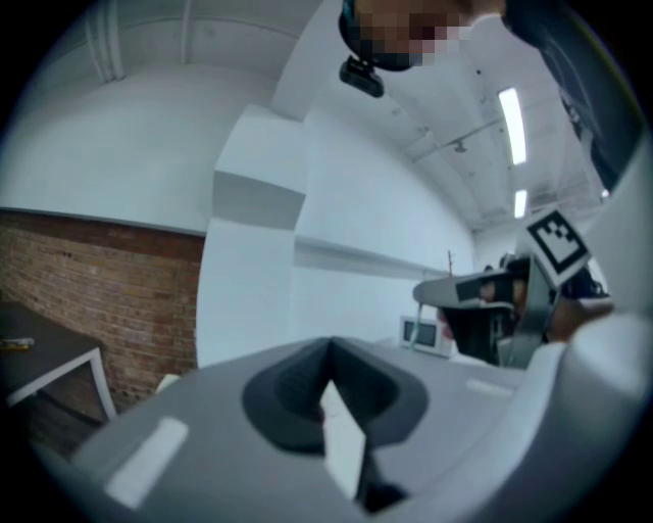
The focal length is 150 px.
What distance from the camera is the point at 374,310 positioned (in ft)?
4.041

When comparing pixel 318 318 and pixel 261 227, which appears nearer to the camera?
pixel 261 227

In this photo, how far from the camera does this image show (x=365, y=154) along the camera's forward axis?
1290 mm

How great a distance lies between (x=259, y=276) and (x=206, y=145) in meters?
0.821

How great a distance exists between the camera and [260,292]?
0.642m

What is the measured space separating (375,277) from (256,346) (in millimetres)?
1032

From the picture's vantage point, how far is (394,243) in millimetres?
1253

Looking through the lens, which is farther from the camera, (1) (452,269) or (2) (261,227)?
(1) (452,269)

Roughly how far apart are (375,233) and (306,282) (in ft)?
2.093

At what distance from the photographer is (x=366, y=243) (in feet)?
3.513

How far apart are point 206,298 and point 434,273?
2.470 meters

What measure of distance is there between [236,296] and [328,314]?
0.601 meters

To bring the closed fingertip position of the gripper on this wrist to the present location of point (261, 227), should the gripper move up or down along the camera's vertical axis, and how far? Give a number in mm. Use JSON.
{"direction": "up", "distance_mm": 211}

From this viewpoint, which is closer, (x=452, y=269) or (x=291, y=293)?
(x=291, y=293)

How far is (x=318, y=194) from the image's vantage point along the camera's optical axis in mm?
915

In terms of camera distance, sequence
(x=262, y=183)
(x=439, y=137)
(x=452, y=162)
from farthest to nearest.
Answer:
1. (x=452, y=162)
2. (x=439, y=137)
3. (x=262, y=183)

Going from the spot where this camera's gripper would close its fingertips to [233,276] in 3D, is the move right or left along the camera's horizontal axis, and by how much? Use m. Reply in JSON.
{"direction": "left", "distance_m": 0.419}

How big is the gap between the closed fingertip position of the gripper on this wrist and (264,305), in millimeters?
626

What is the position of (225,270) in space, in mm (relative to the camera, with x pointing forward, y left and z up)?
(580, 439, -41)

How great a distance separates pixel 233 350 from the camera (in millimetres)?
538

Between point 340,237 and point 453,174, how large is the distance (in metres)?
2.836

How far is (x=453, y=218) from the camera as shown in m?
2.668

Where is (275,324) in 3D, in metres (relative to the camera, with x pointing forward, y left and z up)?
(0.652, 0.244, -0.291)

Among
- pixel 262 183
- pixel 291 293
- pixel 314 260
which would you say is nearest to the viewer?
pixel 262 183

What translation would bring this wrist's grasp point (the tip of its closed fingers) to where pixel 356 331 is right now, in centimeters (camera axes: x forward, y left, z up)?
(99.1, -19.8, -48.7)

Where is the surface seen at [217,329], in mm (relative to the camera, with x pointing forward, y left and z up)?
(524, 462, -285)

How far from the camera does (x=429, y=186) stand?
212.3cm
